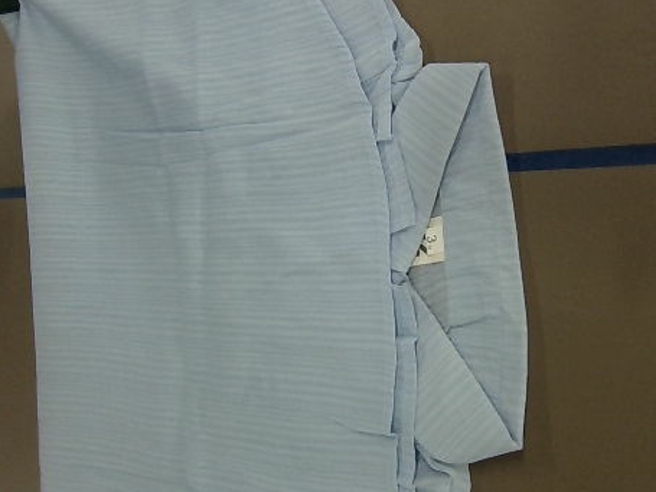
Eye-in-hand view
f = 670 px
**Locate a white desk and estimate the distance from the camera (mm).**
I can't answer that: there isn't a white desk in the photo.

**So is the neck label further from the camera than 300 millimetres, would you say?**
yes

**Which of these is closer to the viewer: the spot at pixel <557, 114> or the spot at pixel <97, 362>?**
the spot at pixel <557, 114>

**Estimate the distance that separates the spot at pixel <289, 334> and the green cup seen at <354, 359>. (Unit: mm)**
I don't see the green cup anywhere in the frame.

